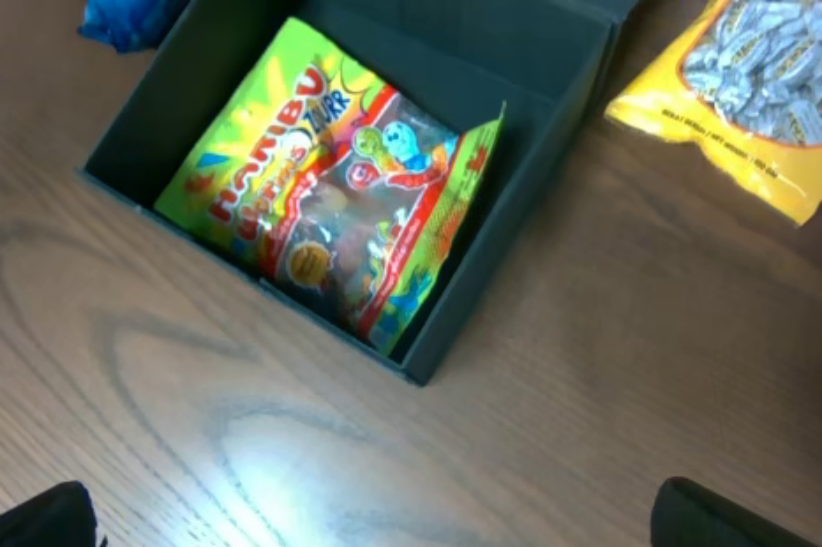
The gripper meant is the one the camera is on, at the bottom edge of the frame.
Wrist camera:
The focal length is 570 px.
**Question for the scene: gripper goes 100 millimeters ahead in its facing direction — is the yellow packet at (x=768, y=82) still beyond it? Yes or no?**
yes

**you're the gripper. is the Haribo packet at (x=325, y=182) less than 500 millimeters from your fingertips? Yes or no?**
yes

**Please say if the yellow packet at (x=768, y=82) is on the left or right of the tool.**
right

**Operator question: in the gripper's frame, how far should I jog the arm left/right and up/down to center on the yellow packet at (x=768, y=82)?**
right: 198 millimeters, then up: 60 millimeters

